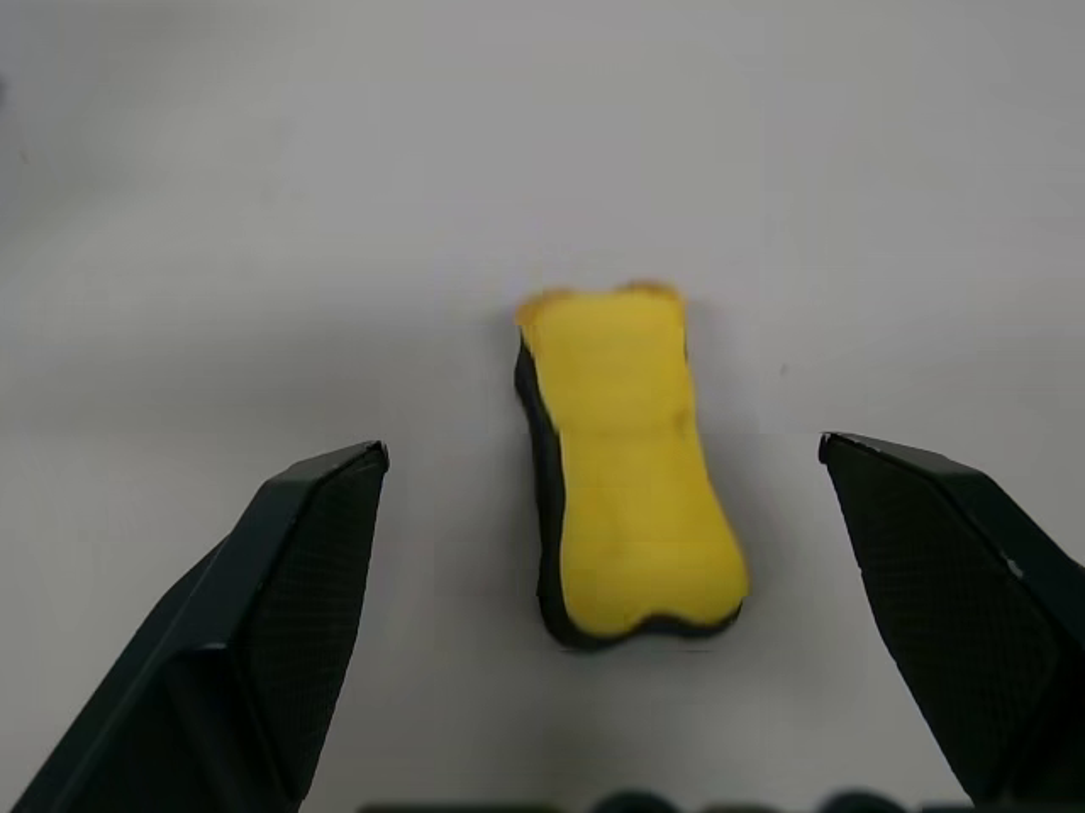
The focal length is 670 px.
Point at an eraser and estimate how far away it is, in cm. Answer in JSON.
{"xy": [629, 461], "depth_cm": 13.8}
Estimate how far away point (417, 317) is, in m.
0.175
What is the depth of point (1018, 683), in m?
0.064
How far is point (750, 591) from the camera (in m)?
0.140
